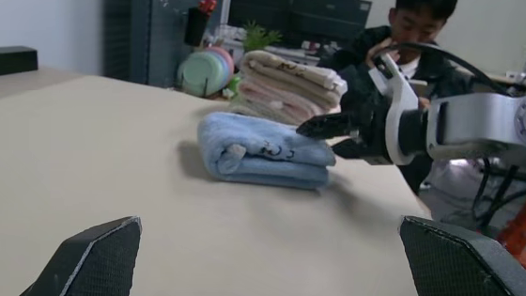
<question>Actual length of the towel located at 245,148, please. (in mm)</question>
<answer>153 millimetres.</answer>
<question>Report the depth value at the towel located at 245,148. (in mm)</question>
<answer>398 millimetres.</answer>
